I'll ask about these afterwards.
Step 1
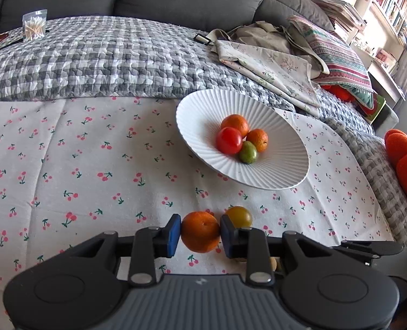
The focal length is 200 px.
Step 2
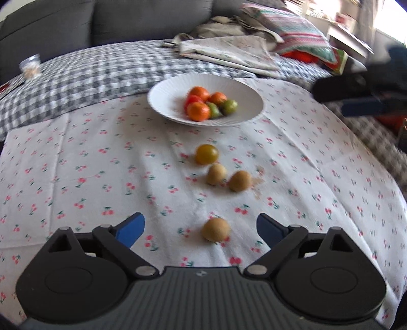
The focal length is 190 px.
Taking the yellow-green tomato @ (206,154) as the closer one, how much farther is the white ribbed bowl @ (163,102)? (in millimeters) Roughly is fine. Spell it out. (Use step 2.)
Seventy-three millimetres
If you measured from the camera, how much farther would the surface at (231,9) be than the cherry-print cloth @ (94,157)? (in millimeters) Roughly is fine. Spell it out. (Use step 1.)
Four hundred sixteen millimetres
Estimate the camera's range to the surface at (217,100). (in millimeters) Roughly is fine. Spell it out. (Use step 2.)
Three hundred thirty-seven millimetres
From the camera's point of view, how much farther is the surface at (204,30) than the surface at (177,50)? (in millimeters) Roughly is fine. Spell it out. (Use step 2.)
One hundred forty-six millimetres
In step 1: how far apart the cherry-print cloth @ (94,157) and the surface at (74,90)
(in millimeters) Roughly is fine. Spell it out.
One hundred forty-nine millimetres
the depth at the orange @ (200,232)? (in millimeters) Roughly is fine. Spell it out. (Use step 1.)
One hundred thirty millimetres
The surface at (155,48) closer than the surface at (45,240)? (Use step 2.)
No
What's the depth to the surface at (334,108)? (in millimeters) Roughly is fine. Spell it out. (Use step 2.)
Three hundred ninety millimetres
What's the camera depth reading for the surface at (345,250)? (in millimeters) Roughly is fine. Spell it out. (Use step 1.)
One hundred seventy millimetres
